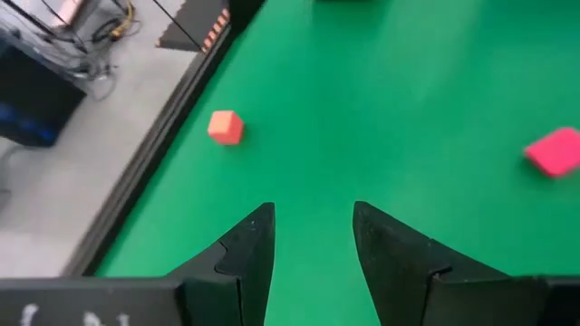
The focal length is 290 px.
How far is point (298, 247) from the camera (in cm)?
30.3
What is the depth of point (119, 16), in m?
2.351
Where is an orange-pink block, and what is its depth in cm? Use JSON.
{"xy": [227, 123], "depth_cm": 36.1}
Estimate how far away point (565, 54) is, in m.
0.291
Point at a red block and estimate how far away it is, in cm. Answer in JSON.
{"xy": [553, 153], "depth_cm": 24.2}
